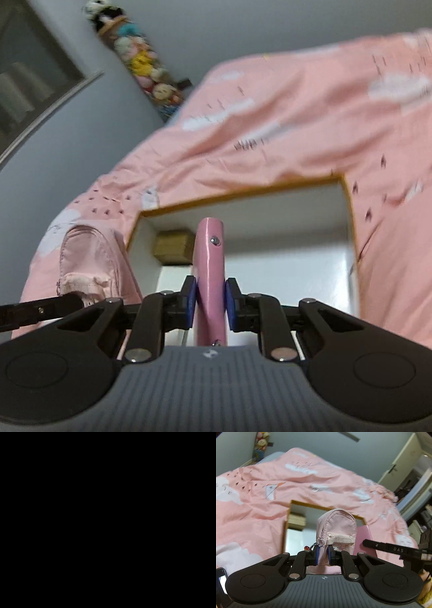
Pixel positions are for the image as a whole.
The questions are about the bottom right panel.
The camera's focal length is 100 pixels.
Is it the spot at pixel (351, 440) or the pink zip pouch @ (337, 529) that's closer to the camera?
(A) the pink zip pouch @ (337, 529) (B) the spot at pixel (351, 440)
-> (A)
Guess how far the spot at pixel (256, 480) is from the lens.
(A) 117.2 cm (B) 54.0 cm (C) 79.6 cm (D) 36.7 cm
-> (D)
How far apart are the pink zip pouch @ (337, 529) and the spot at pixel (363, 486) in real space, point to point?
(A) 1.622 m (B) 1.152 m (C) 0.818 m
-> (C)
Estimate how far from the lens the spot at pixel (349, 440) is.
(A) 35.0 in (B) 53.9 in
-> (B)
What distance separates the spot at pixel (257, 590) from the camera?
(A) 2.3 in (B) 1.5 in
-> (B)
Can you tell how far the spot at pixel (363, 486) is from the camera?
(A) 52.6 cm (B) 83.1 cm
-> (B)
